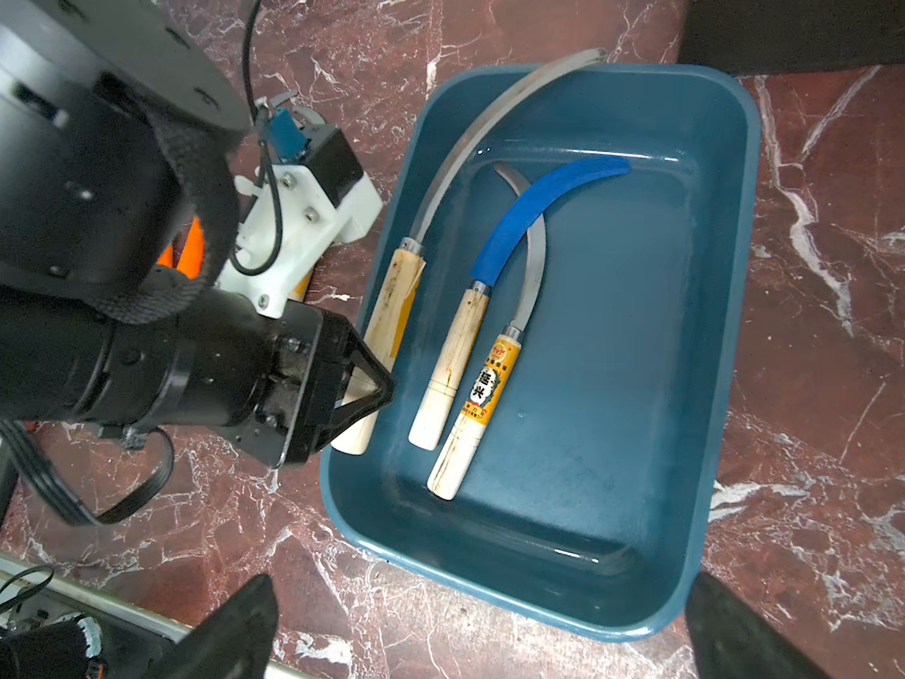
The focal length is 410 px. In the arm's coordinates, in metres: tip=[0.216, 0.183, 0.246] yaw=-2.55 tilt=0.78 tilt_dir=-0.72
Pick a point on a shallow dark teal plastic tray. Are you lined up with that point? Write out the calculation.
Shallow dark teal plastic tray: pixel (567, 534)
Going straight down, the gripper lands at: (555, 522)
Gap right in the image ≈ 0.009 m
Gap up in the image ≈ -0.008 m
Image right, in the arm's axes = (cos(yaw), sin(yaw)) = (cos(-2.55), sin(-2.55)) = (-0.830, -0.558)
Image up, in the arm's axes = (-sin(yaw), cos(yaw)) = (0.558, -0.830)
Move = gap right · image right + gap up · image up = 0.009 · (-0.830, -0.558) + (-0.008) · (0.558, -0.830) = (-0.012, 0.002) m
Goal = tip + move = (0.216, 0.183) + (-0.012, 0.002) = (0.204, 0.185) m
Length of the move = √((-0.012)² + 0.002²) = 0.012 m
Lined up (within 0.02 m)? 0.012 < 0.02, so yes
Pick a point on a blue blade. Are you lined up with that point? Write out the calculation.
Blue blade: pixel (604, 166)
Going straight down, the gripper lands at: (555, 522)
Gap right in the image ≈ 0.056 m
Gap up in the image ≈ 0.272 m
Image right, in the arm's axes = (cos(yaw), sin(yaw)) = (cos(-2.55), sin(-2.55)) = (-0.830, -0.558)
Image up, in the arm's axes = (-sin(yaw), cos(yaw)) = (0.558, -0.830)
Move = gap right · image right + gap up · image up = 0.056 · (-0.830, -0.558) + 0.272 · (0.558, -0.830) = (0.105, -0.257) m
Goal = tip + move = (0.216, 0.183) + (0.105, -0.257) = (0.321, -0.074) m
Length of the move = √(0.105² + (-0.257)²) = 0.278 m
Lined up (within 0.02 m)? 0.278 ≥ 0.02, so no
